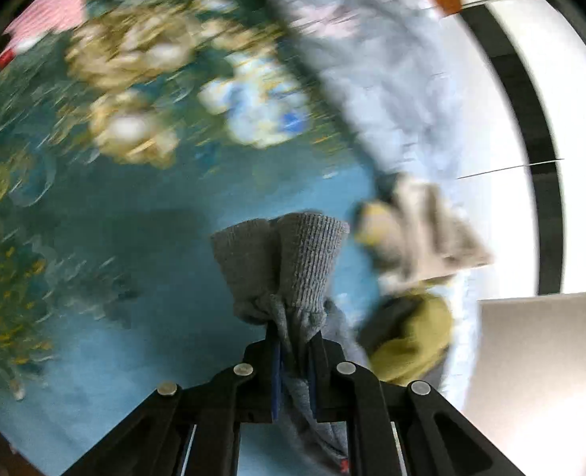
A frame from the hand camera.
floral blanket pixel - (151, 232)
line length the spot at (311, 245) to the spot at (165, 303) - 19.2 cm
